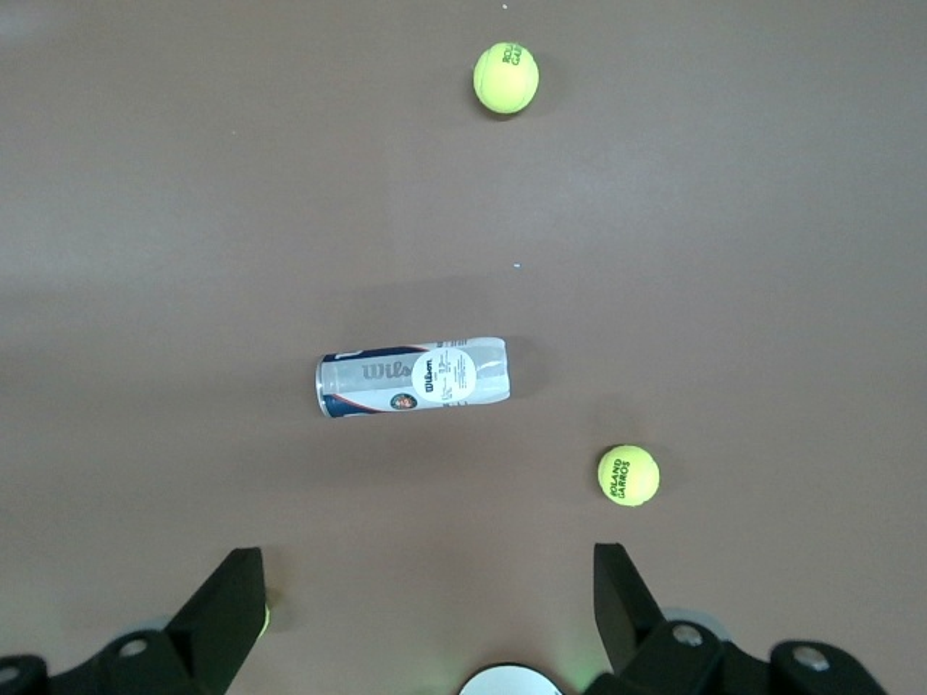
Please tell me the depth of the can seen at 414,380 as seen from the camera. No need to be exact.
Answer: It's about 613 millimeters away.
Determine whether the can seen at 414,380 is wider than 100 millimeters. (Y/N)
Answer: N.
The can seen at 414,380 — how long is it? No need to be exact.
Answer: Roughly 214 millimeters at its longest.
